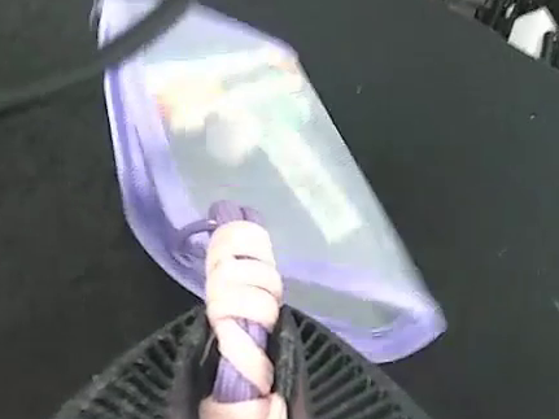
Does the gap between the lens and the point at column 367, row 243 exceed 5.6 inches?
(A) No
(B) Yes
B
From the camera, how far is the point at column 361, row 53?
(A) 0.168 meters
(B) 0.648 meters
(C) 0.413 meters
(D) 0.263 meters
C
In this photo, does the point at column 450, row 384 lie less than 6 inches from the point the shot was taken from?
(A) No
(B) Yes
A
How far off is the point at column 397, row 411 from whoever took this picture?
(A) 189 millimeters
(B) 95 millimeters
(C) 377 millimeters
B
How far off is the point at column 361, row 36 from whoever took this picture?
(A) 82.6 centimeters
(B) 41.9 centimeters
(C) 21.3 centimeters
B
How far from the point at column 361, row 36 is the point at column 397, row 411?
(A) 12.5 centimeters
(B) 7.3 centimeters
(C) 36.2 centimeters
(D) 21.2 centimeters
C
